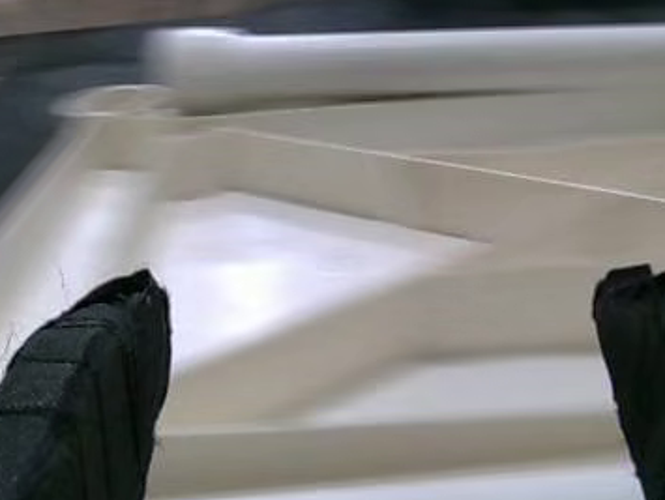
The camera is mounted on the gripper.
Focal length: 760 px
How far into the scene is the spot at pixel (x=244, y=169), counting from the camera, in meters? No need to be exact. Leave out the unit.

0.35

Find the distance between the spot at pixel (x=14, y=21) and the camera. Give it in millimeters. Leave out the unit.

831

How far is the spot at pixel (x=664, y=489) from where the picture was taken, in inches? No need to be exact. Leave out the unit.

3

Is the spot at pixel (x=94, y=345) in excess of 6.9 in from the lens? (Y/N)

N

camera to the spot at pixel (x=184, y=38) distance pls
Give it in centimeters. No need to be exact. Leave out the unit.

36

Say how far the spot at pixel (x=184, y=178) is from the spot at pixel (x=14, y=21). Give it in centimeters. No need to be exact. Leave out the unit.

61

